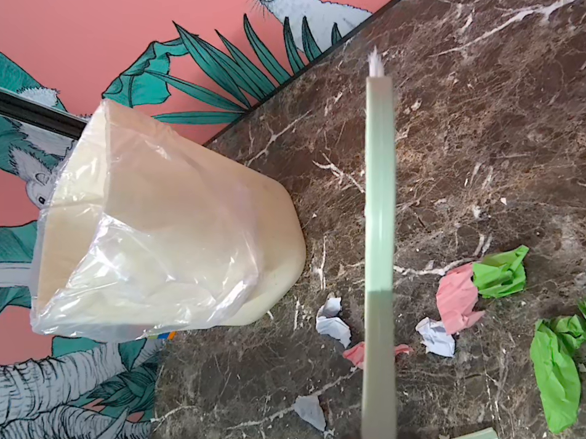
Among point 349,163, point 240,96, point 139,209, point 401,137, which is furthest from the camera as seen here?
point 240,96

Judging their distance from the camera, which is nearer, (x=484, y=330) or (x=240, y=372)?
(x=484, y=330)

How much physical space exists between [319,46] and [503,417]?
60.1 cm

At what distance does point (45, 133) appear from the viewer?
0.950 meters

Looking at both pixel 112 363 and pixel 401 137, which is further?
pixel 112 363

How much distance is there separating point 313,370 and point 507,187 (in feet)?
1.059

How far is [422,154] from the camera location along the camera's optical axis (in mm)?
477

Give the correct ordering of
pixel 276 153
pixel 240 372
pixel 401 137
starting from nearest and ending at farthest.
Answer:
pixel 401 137 → pixel 240 372 → pixel 276 153

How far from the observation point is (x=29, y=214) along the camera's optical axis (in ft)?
2.923

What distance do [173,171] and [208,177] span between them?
0.043 metres

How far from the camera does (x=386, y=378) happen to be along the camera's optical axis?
0.089 metres

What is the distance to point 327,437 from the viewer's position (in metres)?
0.494

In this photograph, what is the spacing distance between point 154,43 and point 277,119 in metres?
0.230

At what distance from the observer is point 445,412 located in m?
0.382

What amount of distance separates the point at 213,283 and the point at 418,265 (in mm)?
233

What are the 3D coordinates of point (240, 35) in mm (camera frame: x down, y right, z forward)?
(-286, -80, 719)

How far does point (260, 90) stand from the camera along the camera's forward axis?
2.745 feet

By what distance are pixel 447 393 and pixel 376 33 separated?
1.532 feet

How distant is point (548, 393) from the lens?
288 millimetres

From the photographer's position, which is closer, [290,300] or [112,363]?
[290,300]

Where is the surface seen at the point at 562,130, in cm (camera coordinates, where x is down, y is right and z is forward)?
(-7.9, 25.3, 34.8)

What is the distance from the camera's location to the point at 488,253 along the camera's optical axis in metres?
0.382

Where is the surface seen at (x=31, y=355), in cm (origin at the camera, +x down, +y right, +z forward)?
(22.4, -44.3, 83.0)
